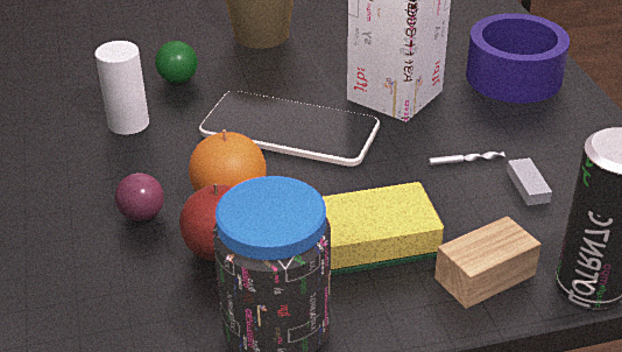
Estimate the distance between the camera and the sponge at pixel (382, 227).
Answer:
0.693 m.
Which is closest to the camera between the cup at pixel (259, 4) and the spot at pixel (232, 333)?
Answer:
The spot at pixel (232, 333).
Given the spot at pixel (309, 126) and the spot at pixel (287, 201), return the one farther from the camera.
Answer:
The spot at pixel (309, 126).
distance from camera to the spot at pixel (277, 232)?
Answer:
0.566 m.
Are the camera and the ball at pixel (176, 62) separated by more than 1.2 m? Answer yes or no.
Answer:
No.
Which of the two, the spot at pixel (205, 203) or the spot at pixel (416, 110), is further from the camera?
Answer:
The spot at pixel (416, 110).
